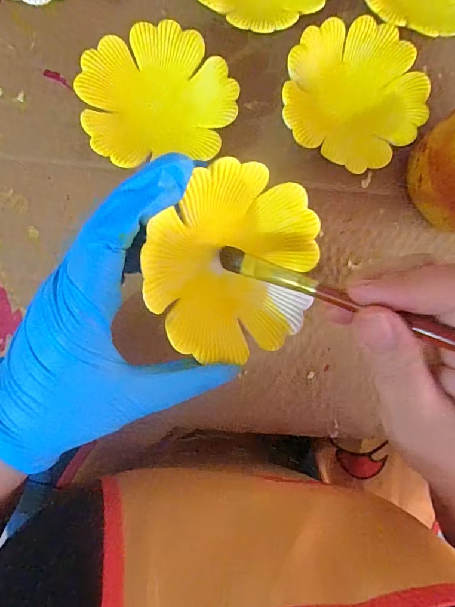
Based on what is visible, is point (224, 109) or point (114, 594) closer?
point (114, 594)

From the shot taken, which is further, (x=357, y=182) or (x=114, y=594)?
(x=357, y=182)

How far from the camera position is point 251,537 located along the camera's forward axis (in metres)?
0.18

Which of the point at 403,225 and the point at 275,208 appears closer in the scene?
the point at 275,208

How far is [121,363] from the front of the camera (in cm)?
17.4

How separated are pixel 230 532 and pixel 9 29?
0.35 metres

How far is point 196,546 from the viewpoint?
0.17m

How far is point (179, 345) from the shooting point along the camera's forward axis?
18.6 centimetres

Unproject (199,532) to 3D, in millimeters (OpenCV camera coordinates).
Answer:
(-13, 106, 181)

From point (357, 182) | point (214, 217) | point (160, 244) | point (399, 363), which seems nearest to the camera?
point (399, 363)

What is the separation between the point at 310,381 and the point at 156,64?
0.25 meters

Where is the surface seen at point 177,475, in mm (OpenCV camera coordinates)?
(-29, 99, 224)

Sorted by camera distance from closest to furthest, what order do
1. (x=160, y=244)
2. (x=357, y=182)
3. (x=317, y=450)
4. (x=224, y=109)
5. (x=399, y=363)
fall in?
(x=399, y=363)
(x=160, y=244)
(x=224, y=109)
(x=357, y=182)
(x=317, y=450)

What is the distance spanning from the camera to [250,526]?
0.606 ft

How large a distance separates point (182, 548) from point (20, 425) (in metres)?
0.09

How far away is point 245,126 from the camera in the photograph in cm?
28.5

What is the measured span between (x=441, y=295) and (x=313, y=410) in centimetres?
16.2

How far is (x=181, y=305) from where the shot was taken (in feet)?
0.64

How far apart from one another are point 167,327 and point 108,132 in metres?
0.16

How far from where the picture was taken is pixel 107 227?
5.98 inches

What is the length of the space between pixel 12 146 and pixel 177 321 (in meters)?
0.19

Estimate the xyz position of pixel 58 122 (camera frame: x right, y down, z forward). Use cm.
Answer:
(-12.1, -12.9, 27.8)

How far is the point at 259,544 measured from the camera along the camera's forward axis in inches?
6.89
